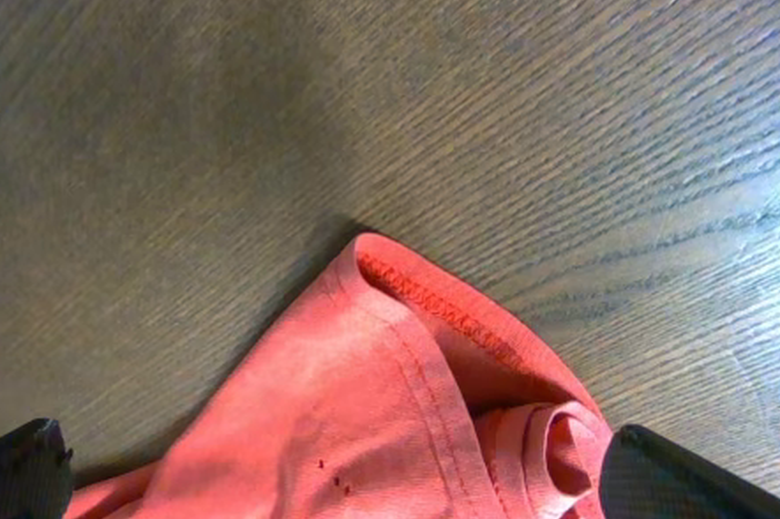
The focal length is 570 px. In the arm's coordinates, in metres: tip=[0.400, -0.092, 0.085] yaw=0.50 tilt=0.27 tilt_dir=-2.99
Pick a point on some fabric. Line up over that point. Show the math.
Fabric: pixel (397, 438)
Spot straight below the gripper: (408, 265)
Gap right in the picture ≈ 0.001 m
Gap up in the picture ≈ -0.052 m
Picture right, in the arm's axes = (cos(yaw), sin(yaw)) = (cos(0.50), sin(0.50)) = (0.878, 0.479)
Picture up, in the arm's axes = (-sin(yaw), cos(yaw)) = (-0.479, 0.878)
Move = gap right × picture right + gap up × picture up = 0.001 × (0.878, 0.479) + (-0.052) × (-0.479, 0.878) = (0.026, -0.045) m
New position = tip + move = (0.400, -0.092) + (0.026, -0.045) = (0.426, -0.137) m
Length of the move = √(0.026² + (-0.045)²) = 0.052 m
Lined up before moving (within 0.02 m)? 0.052 ≥ 0.02, so no
